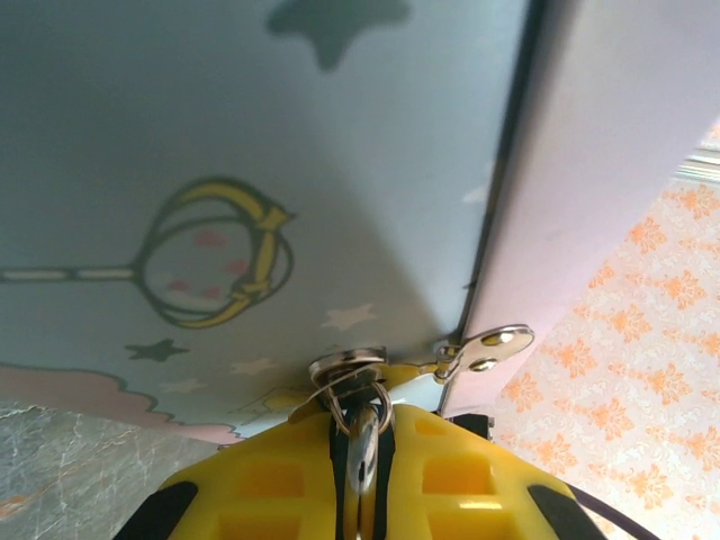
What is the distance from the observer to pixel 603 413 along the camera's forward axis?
627mm

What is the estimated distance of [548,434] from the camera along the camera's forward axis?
635 millimetres

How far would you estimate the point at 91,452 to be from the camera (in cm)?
16.1

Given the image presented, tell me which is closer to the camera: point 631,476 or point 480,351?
point 480,351

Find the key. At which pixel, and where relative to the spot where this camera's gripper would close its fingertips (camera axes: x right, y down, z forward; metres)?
(362,450), offset (0.000, -0.009, -0.029)

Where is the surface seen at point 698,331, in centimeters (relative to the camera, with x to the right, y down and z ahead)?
(49.1, 8.6, 62.6)

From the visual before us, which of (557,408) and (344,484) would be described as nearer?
(344,484)

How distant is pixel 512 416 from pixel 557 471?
0.09 m

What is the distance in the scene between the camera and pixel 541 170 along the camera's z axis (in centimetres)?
4.3

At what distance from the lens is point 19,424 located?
0.13 m

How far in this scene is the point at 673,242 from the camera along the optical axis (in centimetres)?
66.3

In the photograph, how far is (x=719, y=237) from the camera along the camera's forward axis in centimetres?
64.8

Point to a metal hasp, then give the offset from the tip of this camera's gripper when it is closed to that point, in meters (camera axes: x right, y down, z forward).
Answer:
(493, 341), offset (0.022, -0.023, -0.020)

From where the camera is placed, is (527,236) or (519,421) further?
(519,421)

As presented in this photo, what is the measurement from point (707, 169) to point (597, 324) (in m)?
0.29

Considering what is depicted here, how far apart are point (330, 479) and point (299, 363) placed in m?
0.02

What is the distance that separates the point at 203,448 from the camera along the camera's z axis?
23.7 cm

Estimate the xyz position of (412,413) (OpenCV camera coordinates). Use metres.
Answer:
(0.011, 0.028, 0.087)

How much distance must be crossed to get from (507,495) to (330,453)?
2.8cm
